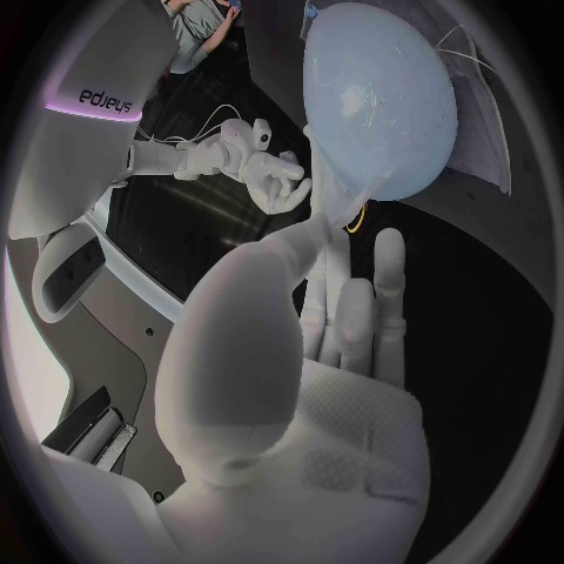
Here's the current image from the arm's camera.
the spot at <166, 280> vs the spot at <220, 203>, which is further away
The spot at <166, 280>.
What's the range from the camera to the spot at <160, 253> (m)? A rough figure will do.
About 1.16 m.
what is distance of the spot at <145, 266> to the camera
Report lengths in m. A rough figure will do.
About 1.19 m.
